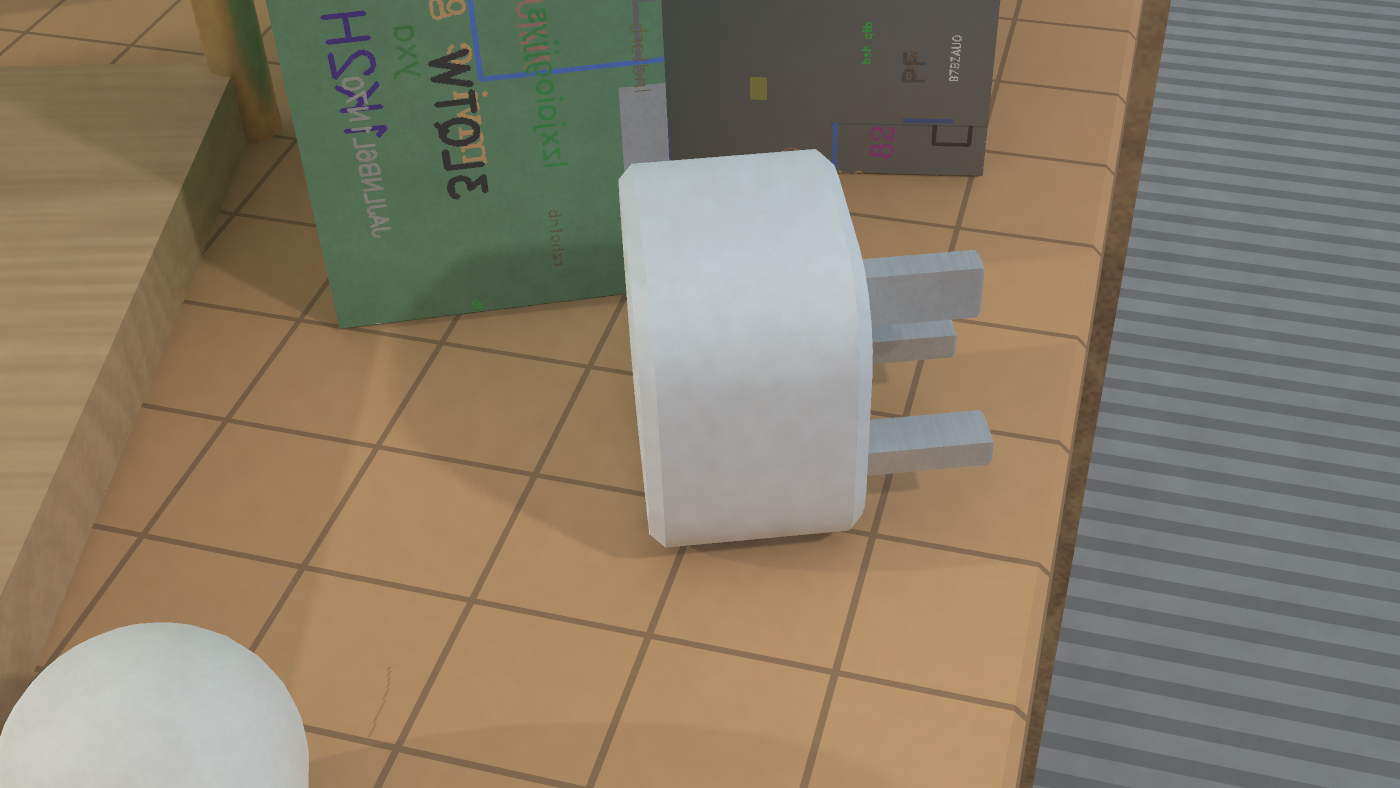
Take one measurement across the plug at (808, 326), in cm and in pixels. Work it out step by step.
Actual span: about 4.9 cm
Edges: (794, 151), (825, 532)
Apparent span = sqrt((825 - 794)^2 + (532 - 151)^2) = 382 px
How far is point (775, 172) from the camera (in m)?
0.207
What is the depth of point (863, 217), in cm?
27.6
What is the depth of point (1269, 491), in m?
1.388
